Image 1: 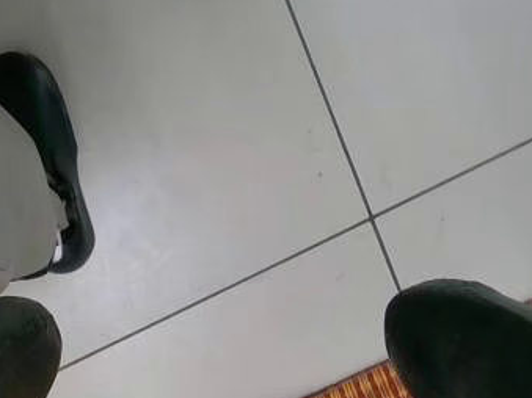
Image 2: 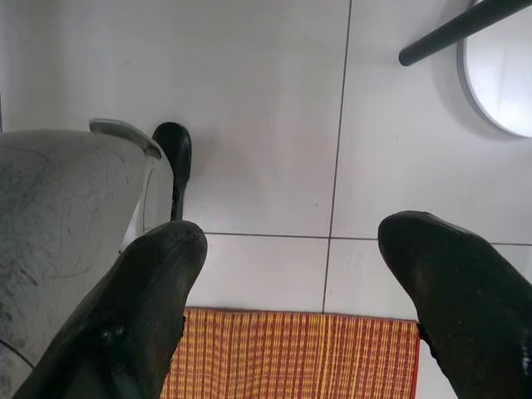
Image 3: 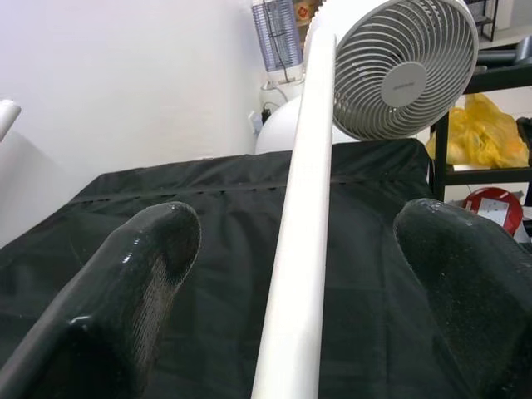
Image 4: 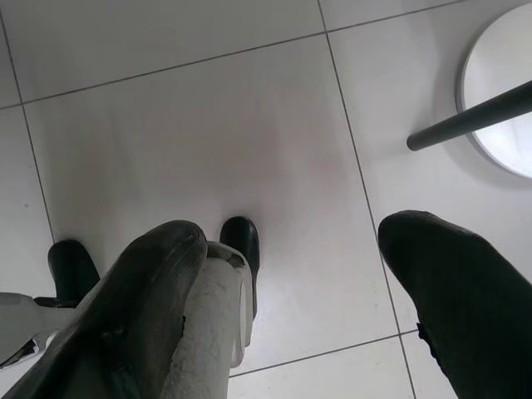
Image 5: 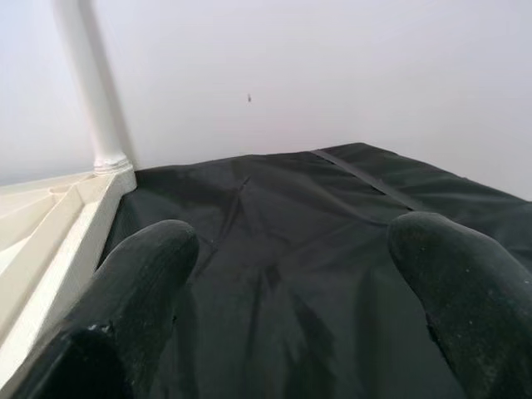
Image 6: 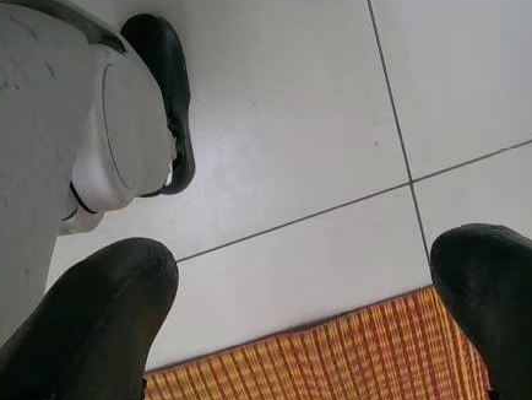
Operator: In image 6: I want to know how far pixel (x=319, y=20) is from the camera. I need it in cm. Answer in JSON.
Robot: {"value_cm": 54.7}
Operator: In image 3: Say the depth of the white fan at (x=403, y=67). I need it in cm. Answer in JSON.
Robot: {"value_cm": 49.5}
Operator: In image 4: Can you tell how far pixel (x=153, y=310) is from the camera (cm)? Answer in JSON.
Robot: {"value_cm": 6.5}
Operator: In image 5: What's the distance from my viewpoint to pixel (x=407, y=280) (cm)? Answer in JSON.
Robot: {"value_cm": 9.3}
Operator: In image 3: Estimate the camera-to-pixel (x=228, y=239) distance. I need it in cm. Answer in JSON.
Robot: {"value_cm": 40.3}
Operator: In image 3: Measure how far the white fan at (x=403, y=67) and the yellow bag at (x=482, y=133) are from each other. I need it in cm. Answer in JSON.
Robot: {"value_cm": 59.7}
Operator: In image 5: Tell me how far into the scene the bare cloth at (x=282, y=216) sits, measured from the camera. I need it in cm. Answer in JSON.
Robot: {"value_cm": 35.7}
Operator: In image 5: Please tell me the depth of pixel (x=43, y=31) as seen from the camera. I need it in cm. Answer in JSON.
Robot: {"value_cm": 46.4}
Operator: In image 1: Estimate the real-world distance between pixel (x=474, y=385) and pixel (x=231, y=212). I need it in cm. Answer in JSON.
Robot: {"value_cm": 51.8}
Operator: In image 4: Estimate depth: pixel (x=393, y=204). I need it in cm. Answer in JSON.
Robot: {"value_cm": 61.7}
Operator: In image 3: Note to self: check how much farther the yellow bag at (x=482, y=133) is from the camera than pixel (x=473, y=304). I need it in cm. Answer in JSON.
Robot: {"value_cm": 86.8}
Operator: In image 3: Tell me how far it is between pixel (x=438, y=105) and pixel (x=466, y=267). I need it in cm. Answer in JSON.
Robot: {"value_cm": 57.1}
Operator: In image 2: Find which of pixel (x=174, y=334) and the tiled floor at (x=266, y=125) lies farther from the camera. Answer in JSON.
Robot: {"value": "tiled floor at (x=266, y=125)"}
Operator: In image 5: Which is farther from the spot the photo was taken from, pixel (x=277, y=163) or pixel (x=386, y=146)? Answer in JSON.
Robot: {"value": "pixel (x=386, y=146)"}
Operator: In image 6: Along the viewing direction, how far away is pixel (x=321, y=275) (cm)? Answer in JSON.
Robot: {"value_cm": 63.6}
